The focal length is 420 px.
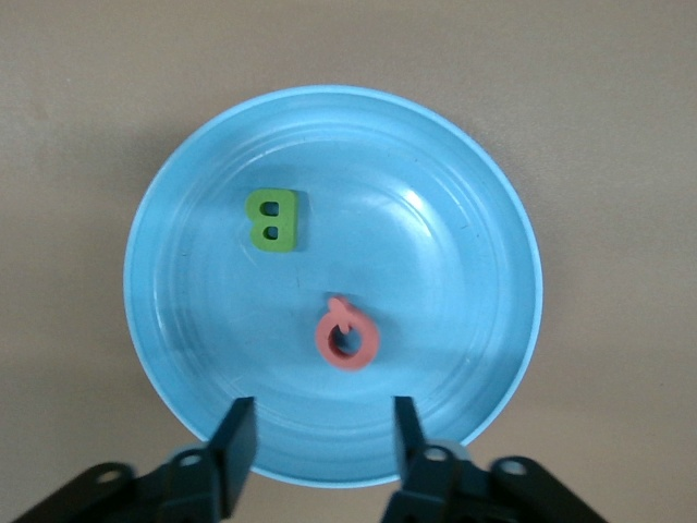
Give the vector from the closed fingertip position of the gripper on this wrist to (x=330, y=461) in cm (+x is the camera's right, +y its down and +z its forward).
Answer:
(0.0, 4.7, 6.2)

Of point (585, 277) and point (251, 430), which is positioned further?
point (585, 277)

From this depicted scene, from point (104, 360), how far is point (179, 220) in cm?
10.2

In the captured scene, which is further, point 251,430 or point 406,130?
point 406,130

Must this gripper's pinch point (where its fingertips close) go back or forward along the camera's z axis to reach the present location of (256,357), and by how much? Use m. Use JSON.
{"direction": "forward", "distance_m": 0.063}

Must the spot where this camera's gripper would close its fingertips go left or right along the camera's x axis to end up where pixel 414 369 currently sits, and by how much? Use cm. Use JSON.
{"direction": "right", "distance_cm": 4.4}

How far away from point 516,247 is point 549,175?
0.144 ft

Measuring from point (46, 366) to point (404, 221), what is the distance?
0.220 metres

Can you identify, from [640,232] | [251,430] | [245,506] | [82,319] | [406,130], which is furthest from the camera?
[245,506]

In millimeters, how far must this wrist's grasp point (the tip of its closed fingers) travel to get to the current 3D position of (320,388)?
66

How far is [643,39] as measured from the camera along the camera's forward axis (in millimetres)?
190

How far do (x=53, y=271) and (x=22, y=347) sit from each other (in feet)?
0.169

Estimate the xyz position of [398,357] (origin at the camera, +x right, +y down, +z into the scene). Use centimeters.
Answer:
(2.5, 5.0, 22.2)

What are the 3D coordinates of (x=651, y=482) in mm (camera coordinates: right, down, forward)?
(172, 125, 238)

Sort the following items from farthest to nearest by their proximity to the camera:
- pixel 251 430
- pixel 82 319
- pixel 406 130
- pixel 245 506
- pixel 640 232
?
pixel 245 506 → pixel 82 319 → pixel 640 232 → pixel 406 130 → pixel 251 430

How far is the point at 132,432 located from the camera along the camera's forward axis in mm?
247

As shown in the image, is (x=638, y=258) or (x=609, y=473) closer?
(x=638, y=258)

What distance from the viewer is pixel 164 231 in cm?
20.1

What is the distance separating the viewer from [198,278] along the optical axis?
8.51 inches

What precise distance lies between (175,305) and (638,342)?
24.3 cm

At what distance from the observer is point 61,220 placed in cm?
22.2

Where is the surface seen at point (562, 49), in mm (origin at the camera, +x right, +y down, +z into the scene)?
(98, -99, 193)

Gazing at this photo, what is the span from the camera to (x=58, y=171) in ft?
0.709

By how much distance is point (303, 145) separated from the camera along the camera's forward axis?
0.644 ft

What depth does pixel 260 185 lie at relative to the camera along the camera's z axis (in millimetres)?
207

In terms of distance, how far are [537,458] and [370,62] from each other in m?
0.231

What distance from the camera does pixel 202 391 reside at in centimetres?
22.2
